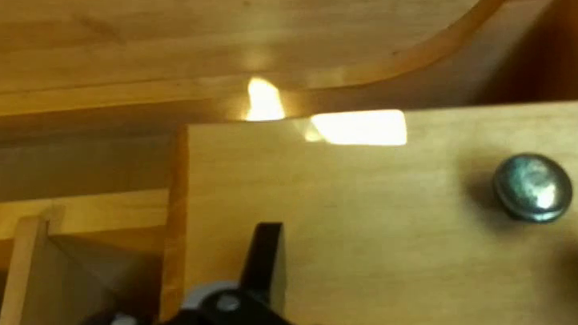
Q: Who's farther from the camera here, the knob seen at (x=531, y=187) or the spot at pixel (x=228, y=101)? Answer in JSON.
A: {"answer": "spot at pixel (x=228, y=101)"}
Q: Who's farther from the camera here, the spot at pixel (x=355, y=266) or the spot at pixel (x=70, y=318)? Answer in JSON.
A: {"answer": "spot at pixel (x=70, y=318)"}
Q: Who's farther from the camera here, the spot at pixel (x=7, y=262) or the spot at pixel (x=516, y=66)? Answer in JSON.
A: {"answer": "spot at pixel (x=516, y=66)"}
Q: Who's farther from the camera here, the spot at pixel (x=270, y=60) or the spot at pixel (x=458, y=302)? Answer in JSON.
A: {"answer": "spot at pixel (x=270, y=60)"}
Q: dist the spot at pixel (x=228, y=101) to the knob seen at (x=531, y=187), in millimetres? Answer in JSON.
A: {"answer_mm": 289}
